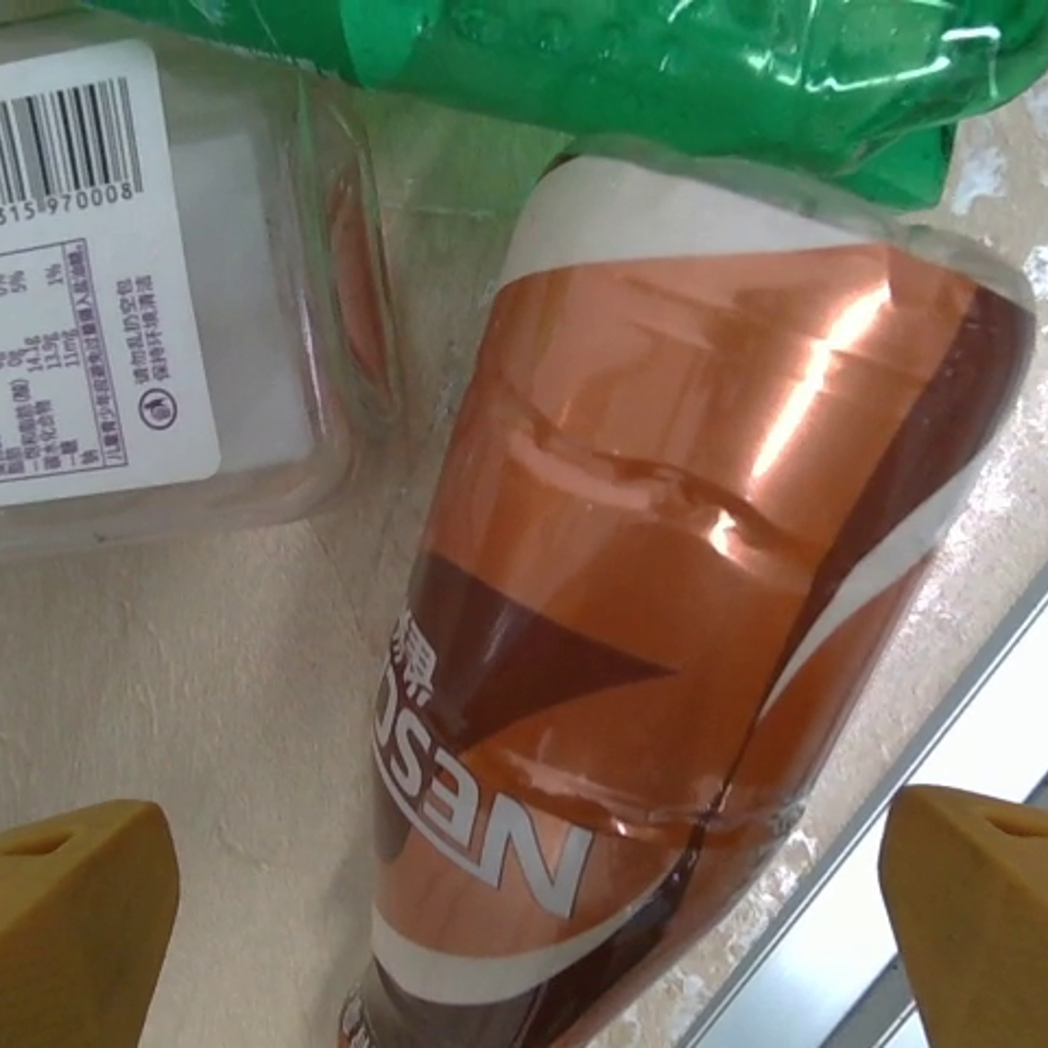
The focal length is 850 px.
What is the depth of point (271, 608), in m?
0.149
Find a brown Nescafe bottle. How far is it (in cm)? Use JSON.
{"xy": [743, 391], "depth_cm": 7.6}
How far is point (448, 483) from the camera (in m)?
0.097
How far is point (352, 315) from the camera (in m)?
0.119
